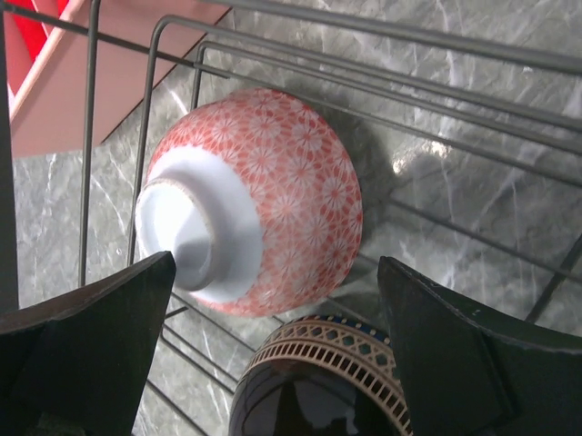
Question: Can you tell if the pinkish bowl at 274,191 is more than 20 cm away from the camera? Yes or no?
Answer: No.

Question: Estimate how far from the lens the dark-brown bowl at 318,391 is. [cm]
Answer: 14.6 cm.

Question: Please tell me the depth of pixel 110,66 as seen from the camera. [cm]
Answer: 19.4 cm.

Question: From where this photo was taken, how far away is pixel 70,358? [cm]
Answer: 7.9 cm.

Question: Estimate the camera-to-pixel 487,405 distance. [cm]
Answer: 6.8 cm.

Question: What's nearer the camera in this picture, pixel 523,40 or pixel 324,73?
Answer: Pixel 523,40.

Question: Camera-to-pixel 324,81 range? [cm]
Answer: 18.3 cm.

